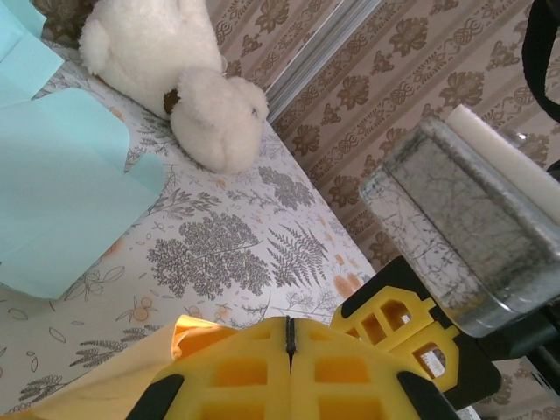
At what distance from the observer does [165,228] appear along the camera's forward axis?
1.064 feet

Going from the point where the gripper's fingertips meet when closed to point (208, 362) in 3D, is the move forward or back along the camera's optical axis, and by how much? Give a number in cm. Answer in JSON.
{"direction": "back", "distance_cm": 2.5}

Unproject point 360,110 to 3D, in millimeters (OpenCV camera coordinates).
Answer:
(151, -195, 665)

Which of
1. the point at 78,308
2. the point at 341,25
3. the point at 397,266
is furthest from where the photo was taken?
the point at 341,25

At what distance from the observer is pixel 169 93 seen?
382 mm

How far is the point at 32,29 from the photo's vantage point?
0.300m

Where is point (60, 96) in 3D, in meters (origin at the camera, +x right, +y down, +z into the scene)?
(-0.203, -0.104, 0.309)

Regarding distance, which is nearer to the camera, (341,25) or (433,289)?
(433,289)

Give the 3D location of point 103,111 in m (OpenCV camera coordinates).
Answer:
(-0.167, -0.092, 0.315)

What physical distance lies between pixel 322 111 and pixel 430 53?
0.223 m

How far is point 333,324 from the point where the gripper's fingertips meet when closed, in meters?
0.057

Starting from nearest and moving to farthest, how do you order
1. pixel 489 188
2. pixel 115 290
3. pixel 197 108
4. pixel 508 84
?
pixel 489 188, pixel 115 290, pixel 197 108, pixel 508 84

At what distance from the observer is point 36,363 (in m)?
0.191

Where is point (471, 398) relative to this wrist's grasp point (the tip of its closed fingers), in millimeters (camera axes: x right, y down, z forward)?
(58, 26, 14)

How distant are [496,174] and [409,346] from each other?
82 mm

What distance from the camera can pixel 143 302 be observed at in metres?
0.261

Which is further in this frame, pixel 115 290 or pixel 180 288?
pixel 180 288

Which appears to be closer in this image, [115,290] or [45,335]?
[45,335]

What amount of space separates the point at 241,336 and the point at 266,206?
0.401m

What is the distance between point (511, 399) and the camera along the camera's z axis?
547 mm

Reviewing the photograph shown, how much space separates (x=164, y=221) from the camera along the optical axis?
1.074 ft

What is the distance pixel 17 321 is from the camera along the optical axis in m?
0.198

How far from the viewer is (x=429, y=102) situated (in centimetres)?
59.3

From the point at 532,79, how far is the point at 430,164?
4.79 inches

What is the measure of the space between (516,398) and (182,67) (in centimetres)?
69.0

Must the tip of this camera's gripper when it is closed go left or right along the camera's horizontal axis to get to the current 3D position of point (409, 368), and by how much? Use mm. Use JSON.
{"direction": "right", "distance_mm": 22}

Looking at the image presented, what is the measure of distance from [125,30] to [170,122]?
0.339ft
